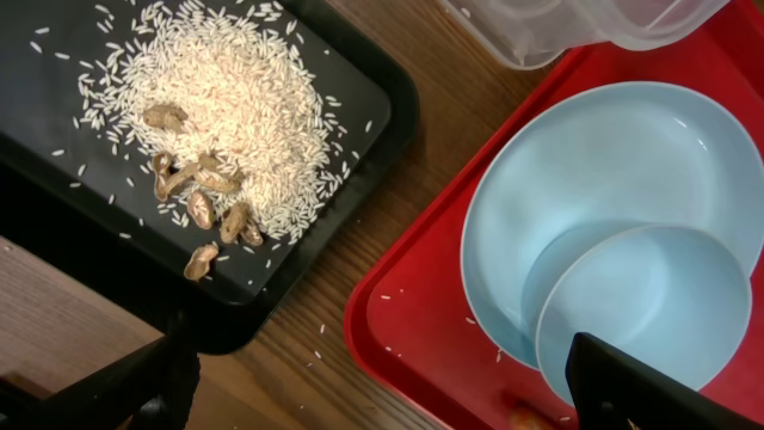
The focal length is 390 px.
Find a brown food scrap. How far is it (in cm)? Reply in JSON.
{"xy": [197, 268], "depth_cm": 23.8}
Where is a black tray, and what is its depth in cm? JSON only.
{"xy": [62, 222], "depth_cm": 21.9}
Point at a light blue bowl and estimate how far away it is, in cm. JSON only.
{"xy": [653, 290], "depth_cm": 25.7}
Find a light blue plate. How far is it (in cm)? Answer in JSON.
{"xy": [638, 153], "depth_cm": 23.6}
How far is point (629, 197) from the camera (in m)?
0.24
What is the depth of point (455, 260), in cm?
24.9
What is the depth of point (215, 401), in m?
0.27
